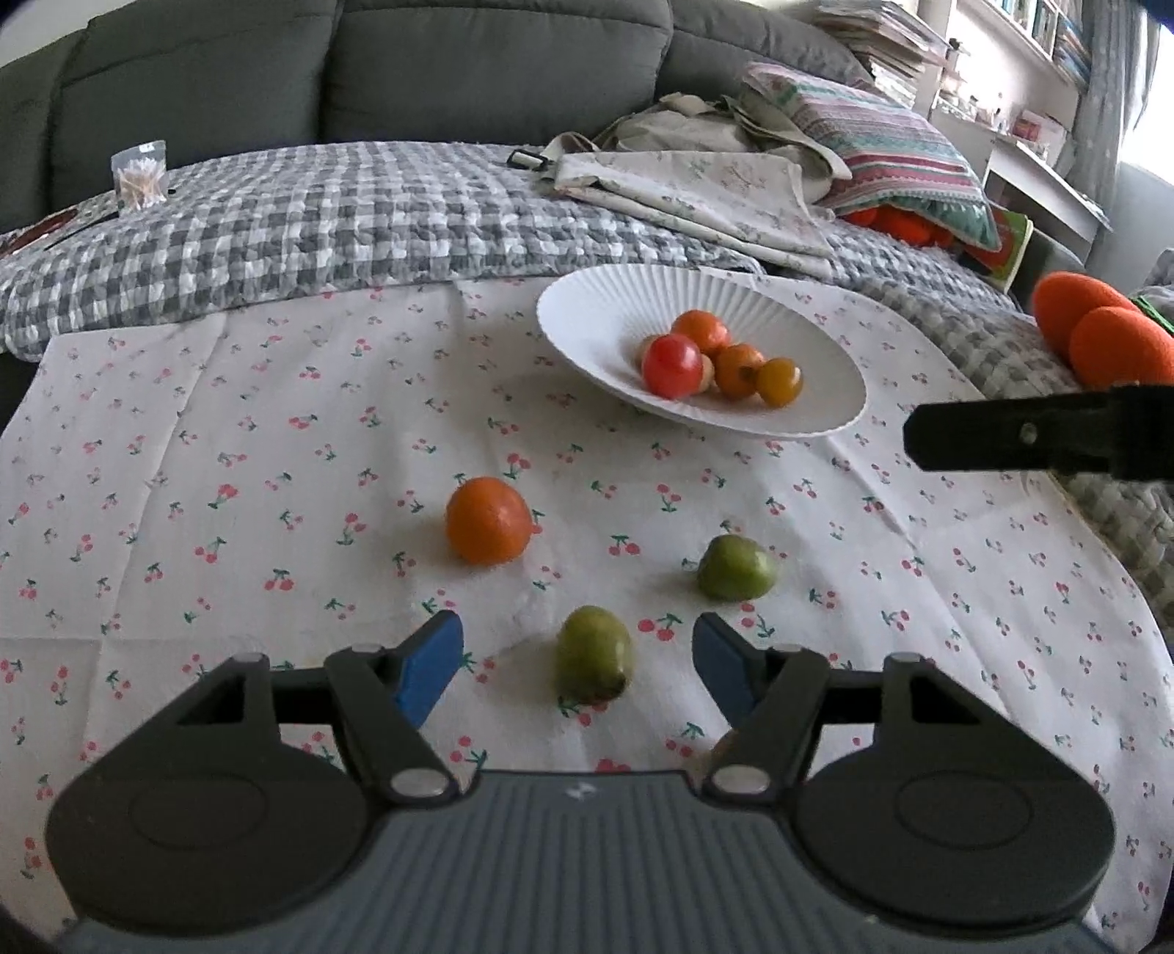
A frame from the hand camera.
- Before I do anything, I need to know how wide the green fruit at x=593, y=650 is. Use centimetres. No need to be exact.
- 3 centimeters
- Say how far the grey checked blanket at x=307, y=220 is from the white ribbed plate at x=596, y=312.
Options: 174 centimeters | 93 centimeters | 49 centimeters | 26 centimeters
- 26 centimeters
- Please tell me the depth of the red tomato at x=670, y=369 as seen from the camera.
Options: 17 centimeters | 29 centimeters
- 29 centimeters
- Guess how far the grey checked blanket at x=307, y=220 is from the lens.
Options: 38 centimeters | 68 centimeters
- 38 centimeters
